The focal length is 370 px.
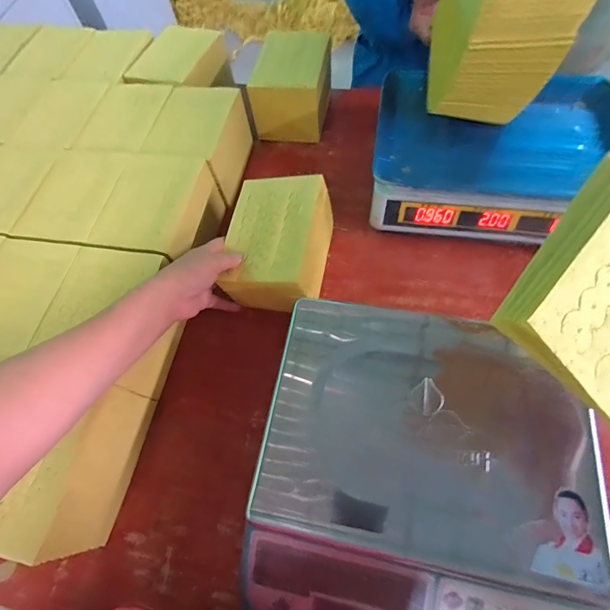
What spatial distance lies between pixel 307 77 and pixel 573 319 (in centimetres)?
58.4

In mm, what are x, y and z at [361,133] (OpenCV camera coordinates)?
(104, -315, 679)

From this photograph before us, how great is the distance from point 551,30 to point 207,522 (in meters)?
0.669

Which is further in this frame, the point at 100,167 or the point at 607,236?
the point at 100,167

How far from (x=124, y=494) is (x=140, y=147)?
1.544 feet

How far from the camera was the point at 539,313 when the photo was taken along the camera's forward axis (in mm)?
184

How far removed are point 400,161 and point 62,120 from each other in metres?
0.531

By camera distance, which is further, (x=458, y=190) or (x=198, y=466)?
(x=458, y=190)

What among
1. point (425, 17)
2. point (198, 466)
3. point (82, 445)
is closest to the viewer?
point (82, 445)

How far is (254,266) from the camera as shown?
1.502 feet

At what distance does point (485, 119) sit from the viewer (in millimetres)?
507

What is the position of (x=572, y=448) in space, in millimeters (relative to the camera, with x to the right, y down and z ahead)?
(248, 134, 343)

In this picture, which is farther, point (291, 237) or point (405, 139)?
point (405, 139)

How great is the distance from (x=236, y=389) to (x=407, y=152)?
0.403 m

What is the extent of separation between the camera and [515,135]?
0.522m

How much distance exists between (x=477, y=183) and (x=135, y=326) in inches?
18.31

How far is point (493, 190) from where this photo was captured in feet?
1.638

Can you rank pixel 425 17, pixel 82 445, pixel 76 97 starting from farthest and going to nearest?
pixel 76 97
pixel 425 17
pixel 82 445

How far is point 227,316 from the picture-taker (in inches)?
20.76

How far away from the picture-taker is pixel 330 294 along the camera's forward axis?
53.6 cm

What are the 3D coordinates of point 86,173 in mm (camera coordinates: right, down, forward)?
(-315, -189, 531)

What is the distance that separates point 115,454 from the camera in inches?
15.98

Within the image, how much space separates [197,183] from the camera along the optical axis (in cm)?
51.8
